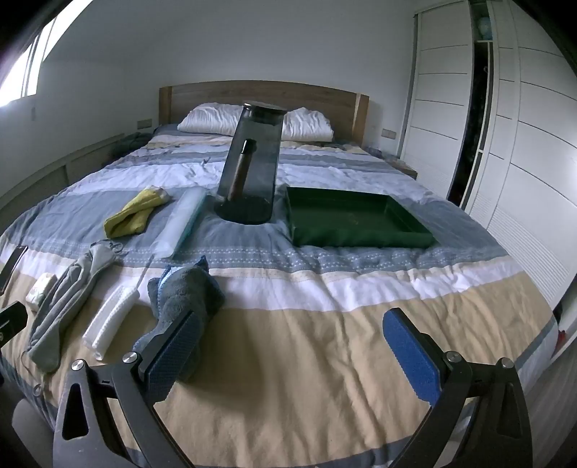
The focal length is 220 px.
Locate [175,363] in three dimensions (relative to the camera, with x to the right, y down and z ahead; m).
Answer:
(-0.048, 0.048, 0.074)

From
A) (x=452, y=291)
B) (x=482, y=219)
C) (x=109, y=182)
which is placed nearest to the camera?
(x=452, y=291)

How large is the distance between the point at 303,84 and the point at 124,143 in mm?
1531

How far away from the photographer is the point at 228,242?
1.306 ft

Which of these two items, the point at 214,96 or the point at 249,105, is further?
the point at 214,96

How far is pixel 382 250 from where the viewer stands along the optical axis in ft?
1.412

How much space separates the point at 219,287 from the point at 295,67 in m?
1.898

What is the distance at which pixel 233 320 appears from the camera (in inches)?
10.43

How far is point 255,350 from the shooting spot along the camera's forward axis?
0.235 meters

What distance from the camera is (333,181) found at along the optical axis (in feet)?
2.470

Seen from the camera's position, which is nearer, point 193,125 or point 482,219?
point 482,219

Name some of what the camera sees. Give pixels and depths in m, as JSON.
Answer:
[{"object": "green tray", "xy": [411, 223], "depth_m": 0.511}, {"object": "bed", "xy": [307, 324], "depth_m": 0.274}, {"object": "tall smoky jar", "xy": [252, 166], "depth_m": 0.422}, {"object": "crumpled blue-grey towel", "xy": [188, 288], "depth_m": 0.227}]

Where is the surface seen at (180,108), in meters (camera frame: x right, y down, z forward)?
(-0.926, -1.144, 1.436)

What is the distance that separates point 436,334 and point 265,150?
1.478 feet

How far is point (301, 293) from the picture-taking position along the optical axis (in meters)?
0.317

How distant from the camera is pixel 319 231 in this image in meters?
0.419

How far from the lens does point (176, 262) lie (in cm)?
33.7

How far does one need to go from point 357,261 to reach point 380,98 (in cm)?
198.2
